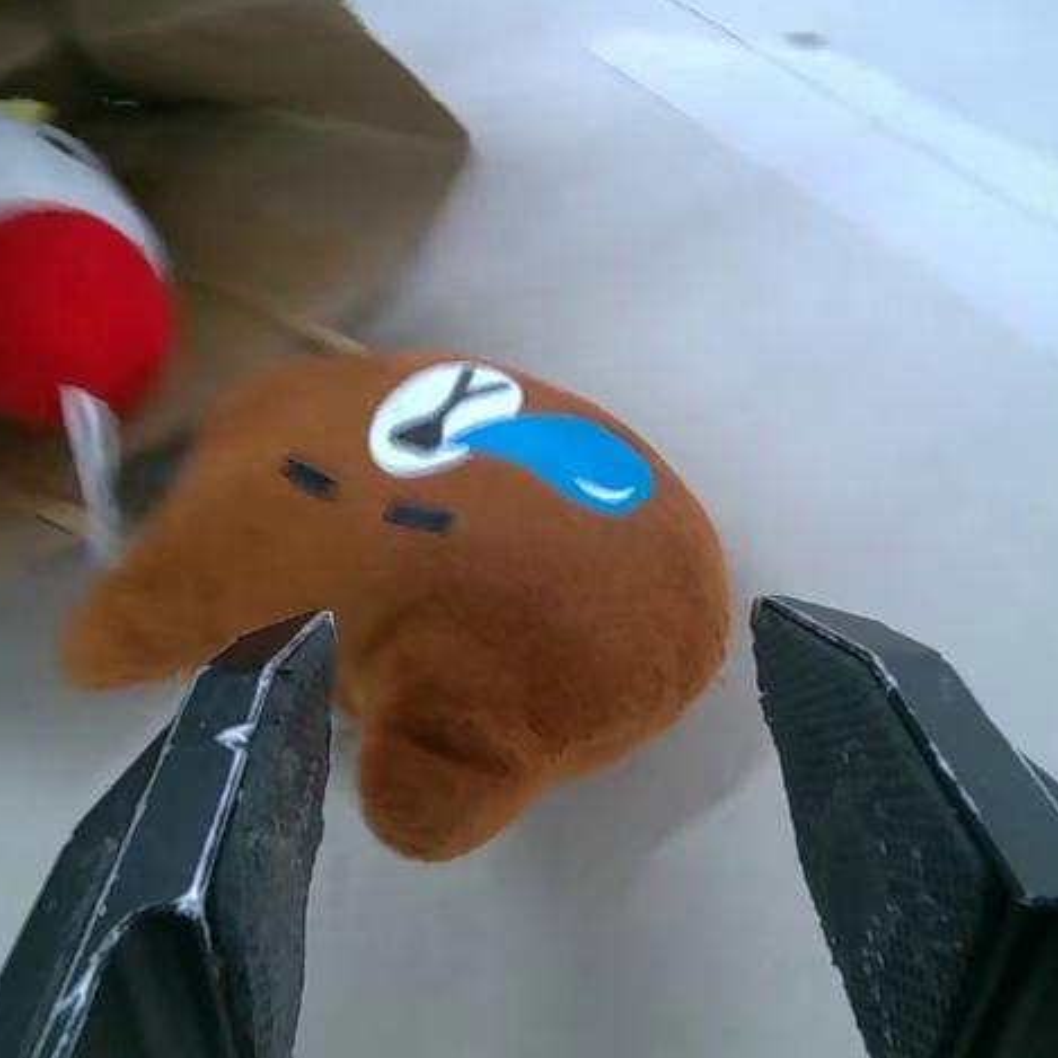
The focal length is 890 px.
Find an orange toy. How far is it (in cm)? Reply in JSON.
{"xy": [517, 569], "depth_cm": 12.4}
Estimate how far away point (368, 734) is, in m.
0.12
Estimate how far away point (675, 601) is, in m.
0.13
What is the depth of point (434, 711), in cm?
11.8
